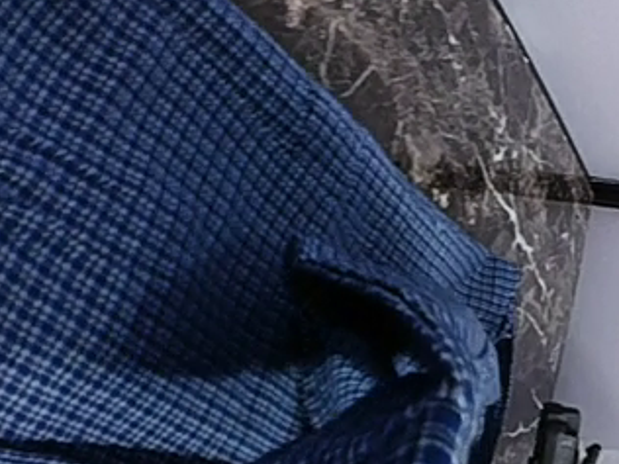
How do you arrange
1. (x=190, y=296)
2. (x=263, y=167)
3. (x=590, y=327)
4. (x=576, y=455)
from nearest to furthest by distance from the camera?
(x=190, y=296), (x=263, y=167), (x=576, y=455), (x=590, y=327)

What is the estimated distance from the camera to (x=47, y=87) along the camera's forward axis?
0.191m

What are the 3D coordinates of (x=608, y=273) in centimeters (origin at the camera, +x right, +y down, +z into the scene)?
(42.1, 5.2, 88.5)

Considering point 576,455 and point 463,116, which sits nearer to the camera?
point 576,455

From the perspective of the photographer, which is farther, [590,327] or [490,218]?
[590,327]

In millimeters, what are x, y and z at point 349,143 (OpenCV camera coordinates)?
(18, -41, 309)

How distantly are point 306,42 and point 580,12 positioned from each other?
1.077 ft

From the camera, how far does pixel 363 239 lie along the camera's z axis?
0.335 metres

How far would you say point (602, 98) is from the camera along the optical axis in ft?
2.177

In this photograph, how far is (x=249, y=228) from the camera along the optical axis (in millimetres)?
269

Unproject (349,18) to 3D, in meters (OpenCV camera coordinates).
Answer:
(0.019, -0.111, 0.336)

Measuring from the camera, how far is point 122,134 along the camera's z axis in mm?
214

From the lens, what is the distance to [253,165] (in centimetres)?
26.9

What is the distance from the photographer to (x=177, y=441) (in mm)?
240

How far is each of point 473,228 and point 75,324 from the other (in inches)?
14.14

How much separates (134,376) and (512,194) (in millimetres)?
426

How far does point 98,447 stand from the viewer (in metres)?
0.217

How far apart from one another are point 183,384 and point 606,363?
76.8cm

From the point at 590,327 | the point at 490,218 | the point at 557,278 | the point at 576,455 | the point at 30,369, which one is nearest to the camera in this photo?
the point at 30,369

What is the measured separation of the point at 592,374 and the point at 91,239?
0.813 metres

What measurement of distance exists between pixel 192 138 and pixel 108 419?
0.340 feet

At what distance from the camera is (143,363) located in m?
0.225

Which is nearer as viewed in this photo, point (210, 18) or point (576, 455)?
point (210, 18)
